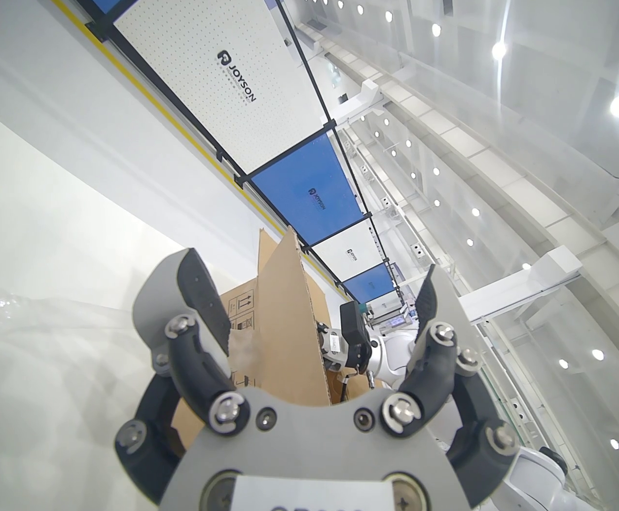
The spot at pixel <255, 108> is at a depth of 1.99 metres.
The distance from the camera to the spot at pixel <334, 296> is 4.06 metres.
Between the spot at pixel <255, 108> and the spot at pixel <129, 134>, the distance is 1.05 metres.
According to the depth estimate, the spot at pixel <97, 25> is 1.36 metres from the camera.
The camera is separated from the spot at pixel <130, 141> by 1.30 metres.
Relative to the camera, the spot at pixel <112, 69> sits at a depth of 1.39 metres.
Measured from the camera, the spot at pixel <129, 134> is 1.32 metres away.
